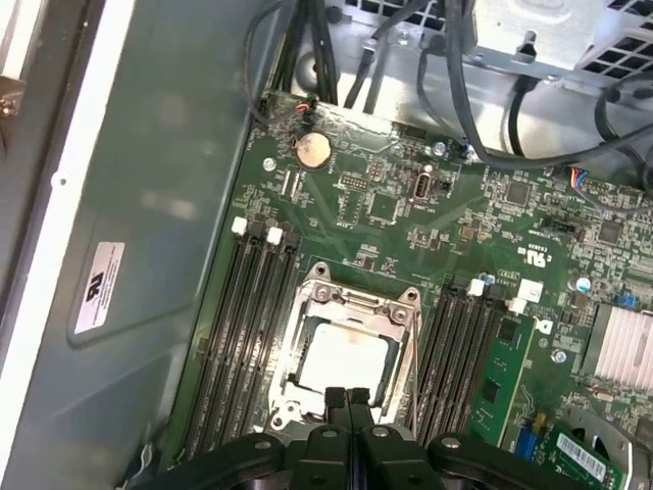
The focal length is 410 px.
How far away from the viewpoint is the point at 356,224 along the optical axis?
0.239 metres

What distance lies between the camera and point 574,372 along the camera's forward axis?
23.5 cm

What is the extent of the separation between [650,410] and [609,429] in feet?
0.259

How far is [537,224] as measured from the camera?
23.6 centimetres

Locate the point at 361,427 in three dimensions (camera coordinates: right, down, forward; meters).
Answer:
(0.011, 0.054, 0.122)

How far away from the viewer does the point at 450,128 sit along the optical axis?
0.247m

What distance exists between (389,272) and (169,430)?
16.1cm

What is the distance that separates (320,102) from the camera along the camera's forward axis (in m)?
0.240

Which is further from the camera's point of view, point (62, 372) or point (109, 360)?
point (109, 360)

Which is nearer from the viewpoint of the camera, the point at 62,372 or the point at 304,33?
the point at 62,372

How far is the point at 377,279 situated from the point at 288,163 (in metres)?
0.086

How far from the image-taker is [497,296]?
21.8 centimetres

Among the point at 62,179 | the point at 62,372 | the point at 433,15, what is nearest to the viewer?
the point at 62,179

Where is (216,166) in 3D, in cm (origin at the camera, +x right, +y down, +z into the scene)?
(-5.5, -4.3, 20.9)

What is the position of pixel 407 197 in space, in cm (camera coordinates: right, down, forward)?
(4.9, -3.1, 23.8)

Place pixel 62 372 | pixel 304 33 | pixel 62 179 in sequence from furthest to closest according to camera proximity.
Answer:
pixel 304 33
pixel 62 372
pixel 62 179

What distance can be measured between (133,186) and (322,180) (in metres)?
0.125

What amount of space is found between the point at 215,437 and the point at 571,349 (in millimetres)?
216

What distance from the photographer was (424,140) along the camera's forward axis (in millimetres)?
238

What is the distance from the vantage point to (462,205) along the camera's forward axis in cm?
23.8

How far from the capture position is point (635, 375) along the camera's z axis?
226 mm

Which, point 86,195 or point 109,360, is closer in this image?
point 86,195

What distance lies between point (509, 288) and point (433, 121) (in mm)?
110
